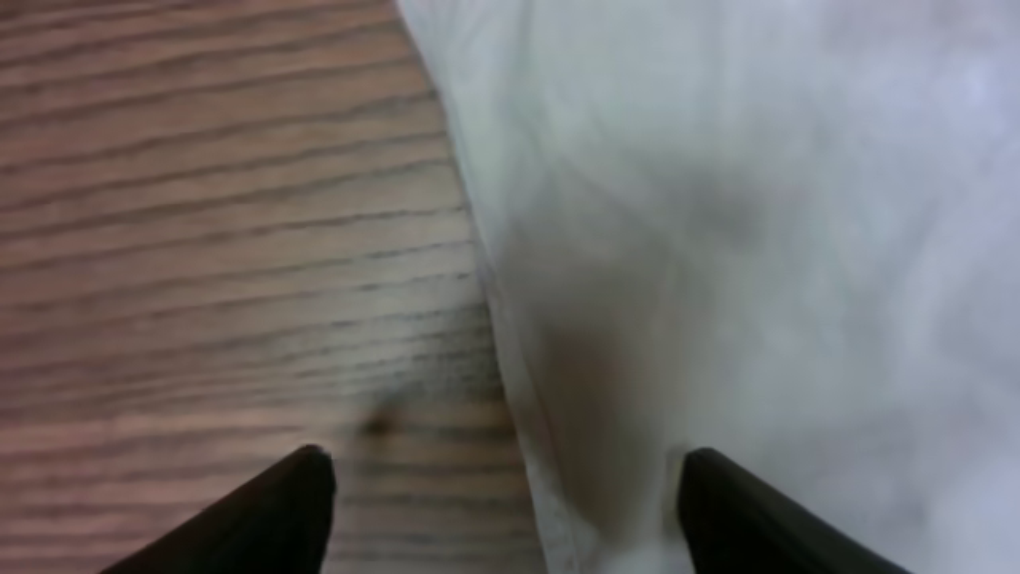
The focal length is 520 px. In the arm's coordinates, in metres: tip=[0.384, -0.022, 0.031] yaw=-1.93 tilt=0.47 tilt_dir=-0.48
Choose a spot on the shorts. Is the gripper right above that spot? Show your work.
Shorts: at (765, 190)
Going straight down, the gripper lands at: (496, 426)
Gap right in the picture ≈ 0.067 m
Gap up in the picture ≈ 0.060 m
Picture right, in the arm's axes = (cos(yaw), sin(yaw)) = (cos(-1.93), sin(-1.93)) = (-0.352, -0.936)
Picture up, in the arm's axes = (-sin(yaw), cos(yaw)) = (0.936, -0.352)
Move = gap right × picture right + gap up × picture up = 0.067 × (-0.352, -0.936) + 0.060 × (0.936, -0.352) = (0.033, -0.084) m
New position = tip + move = (0.384, -0.022) + (0.033, -0.084) = (0.417, -0.106) m
Distance to move = √(0.033² + (-0.084)²) = 0.090 m
Lined up (within 0.02 m)? 0.090 ≥ 0.02, so no
